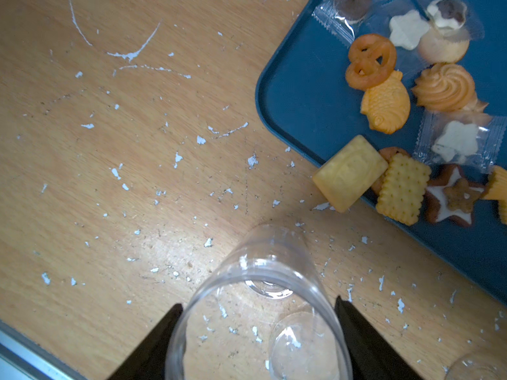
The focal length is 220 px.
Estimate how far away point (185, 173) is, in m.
0.194
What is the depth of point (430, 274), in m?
0.187
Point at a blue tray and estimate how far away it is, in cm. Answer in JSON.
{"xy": [308, 103], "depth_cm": 19.1}
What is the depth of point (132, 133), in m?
0.196
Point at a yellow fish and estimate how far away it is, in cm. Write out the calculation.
Pixel: (385, 105)
Endpoints: (376, 85), (403, 125)
Span in the image = sqrt((403 - 376)**2 + (125 - 85)**2) = 48 px
Actual span ~ 3.7 cm
Depth = focal length * actual span / span in the image = 220 * 3.7 / 48 = 17.0 cm
